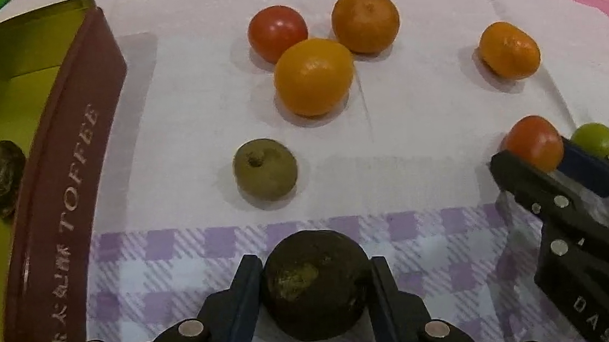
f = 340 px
> Which side of centre would the gold-lined toffee tin at (64,156) appear on in a copy of this photo wrongly mirrored left-to-right twice, right or left?
left
> Would a stick that only spans the distance from the camera to the tomato at (276,32) be long enough to touch the dark brown wrinkled fruit at (315,285) from the camera?
yes
